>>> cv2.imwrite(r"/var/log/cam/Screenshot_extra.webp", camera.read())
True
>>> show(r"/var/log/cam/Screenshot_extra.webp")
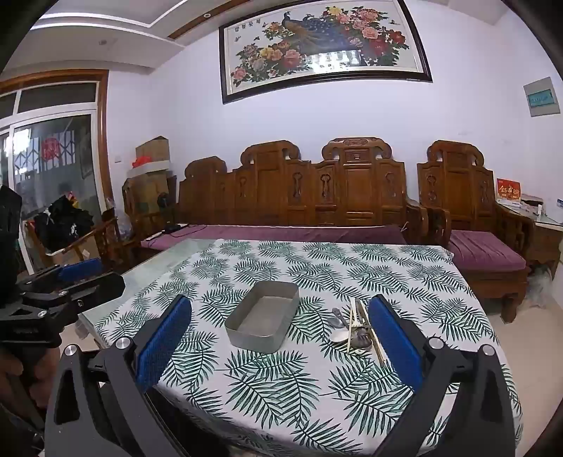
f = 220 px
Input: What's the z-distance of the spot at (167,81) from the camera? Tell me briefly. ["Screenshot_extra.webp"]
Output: About 6.0 feet.
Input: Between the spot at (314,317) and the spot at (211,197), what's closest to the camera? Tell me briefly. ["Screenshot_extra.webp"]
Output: Going with the spot at (314,317).
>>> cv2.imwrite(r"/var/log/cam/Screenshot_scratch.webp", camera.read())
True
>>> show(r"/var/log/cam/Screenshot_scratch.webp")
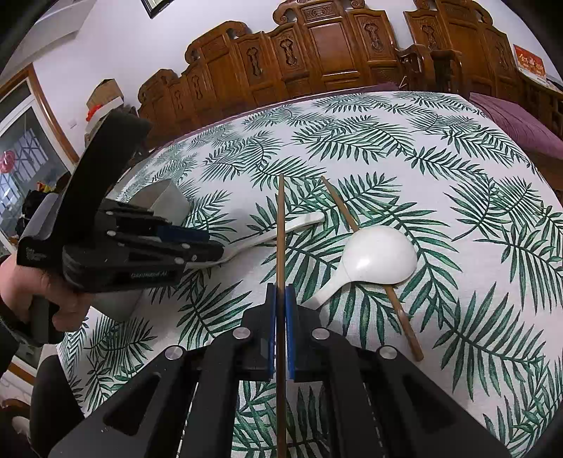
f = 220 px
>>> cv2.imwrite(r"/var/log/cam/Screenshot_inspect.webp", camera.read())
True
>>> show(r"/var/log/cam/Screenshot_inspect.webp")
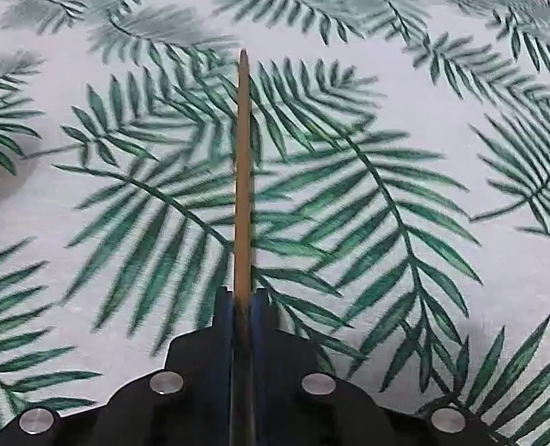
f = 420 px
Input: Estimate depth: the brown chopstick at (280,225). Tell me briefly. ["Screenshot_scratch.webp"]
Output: It's about 0.5 feet away.
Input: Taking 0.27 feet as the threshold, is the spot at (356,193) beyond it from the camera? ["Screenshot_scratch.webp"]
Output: yes
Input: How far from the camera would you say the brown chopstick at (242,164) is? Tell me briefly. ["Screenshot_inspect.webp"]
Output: 0.6 feet.
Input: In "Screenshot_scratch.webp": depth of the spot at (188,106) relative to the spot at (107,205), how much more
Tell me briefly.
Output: It's 3.8 feet deeper.
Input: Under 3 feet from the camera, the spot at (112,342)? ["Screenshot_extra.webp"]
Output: yes
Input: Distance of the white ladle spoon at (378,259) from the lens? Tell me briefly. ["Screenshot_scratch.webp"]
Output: That's 0.4 feet.
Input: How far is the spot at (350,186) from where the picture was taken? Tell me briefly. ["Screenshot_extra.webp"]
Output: 4.9 feet.
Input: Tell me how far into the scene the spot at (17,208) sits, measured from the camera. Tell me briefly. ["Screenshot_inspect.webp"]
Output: Depth: 0.5 feet.
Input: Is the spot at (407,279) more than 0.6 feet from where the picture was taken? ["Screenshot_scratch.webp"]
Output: no
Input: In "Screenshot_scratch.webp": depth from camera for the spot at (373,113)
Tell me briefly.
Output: About 1.1 feet.
